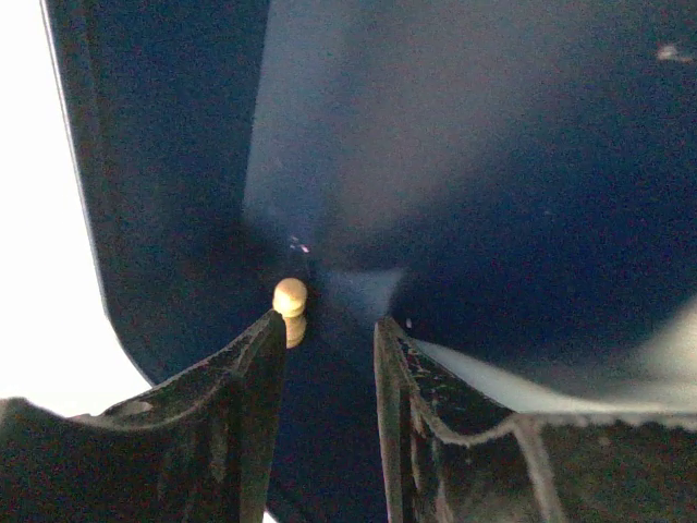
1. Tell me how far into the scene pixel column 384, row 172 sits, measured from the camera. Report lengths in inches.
Looks like 5 in.
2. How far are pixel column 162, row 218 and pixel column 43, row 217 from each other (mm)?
It comes to 138 mm.
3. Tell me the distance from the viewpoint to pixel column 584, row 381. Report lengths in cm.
Maybe 12 cm.
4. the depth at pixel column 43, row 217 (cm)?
Approximately 23 cm.
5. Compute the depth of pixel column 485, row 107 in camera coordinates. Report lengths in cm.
Its depth is about 10 cm.
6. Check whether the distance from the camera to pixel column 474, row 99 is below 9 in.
Yes
